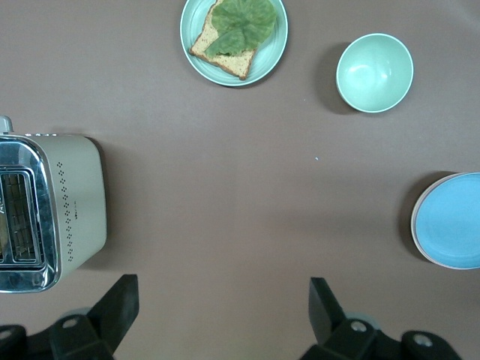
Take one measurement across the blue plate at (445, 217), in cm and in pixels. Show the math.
True size: about 18.6 cm
Edge pixels: (445, 177), (445, 266)
Size in pixels = 266 - 177 = 89 px
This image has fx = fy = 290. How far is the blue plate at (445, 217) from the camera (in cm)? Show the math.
Distance from the camera = focal length * true size / size in pixels = 290 * 18.6 / 89 = 60.6 cm
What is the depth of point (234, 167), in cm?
59.6
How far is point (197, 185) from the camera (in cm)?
60.4
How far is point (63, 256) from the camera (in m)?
0.466
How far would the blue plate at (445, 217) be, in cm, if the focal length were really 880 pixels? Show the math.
Distance from the camera = focal length * true size / size in pixels = 880 * 18.6 / 89 = 183.9 cm
